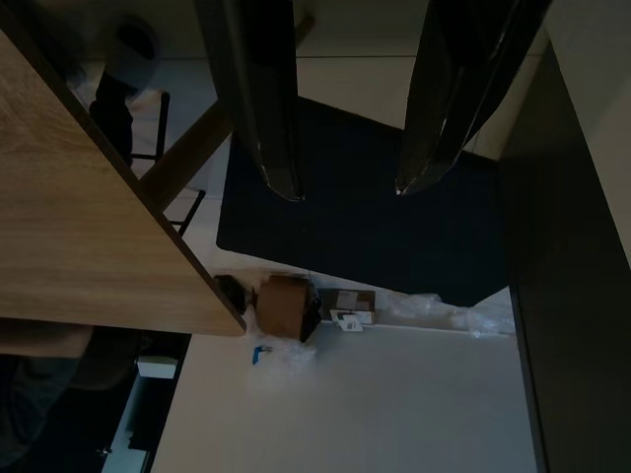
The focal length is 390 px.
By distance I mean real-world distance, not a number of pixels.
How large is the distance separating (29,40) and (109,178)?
0.089 meters

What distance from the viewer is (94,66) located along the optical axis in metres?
0.942

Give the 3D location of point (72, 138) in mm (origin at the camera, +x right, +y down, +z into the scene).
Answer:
(-141, -61, 229)

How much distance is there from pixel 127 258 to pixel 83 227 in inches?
2.11

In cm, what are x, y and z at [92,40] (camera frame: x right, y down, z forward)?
(-50.3, -46.0, 88.8)

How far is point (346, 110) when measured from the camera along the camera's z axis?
956 millimetres

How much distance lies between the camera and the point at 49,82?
7.82 inches

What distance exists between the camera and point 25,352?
2.677 ft

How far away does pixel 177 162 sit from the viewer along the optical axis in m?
0.381

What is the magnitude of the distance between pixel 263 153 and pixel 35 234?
13.64 inches

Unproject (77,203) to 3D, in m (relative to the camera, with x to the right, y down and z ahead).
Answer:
(-0.174, -0.029, 0.288)

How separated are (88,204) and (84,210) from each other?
0.042ft

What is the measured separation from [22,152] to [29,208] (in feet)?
0.248

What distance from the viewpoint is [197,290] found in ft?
1.351

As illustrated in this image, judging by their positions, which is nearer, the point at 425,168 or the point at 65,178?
the point at 425,168

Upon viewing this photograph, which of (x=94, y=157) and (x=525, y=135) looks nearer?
(x=94, y=157)

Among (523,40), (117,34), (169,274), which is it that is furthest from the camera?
(117,34)

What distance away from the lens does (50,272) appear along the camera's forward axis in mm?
414

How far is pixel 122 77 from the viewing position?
0.903m

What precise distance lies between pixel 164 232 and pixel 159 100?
831 mm

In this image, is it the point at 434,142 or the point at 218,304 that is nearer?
the point at 434,142

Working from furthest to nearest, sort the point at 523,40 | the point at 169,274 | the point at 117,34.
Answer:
the point at 117,34
the point at 169,274
the point at 523,40

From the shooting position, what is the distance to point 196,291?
415 millimetres
